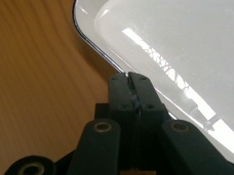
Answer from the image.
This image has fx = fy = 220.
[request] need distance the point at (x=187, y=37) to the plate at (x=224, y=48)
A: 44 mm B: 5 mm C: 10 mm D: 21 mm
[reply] D: 21 mm
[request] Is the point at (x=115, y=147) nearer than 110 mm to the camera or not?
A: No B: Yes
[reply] B: Yes
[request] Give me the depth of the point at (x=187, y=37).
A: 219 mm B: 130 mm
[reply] B: 130 mm
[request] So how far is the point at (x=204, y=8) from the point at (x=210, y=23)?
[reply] 11 mm.
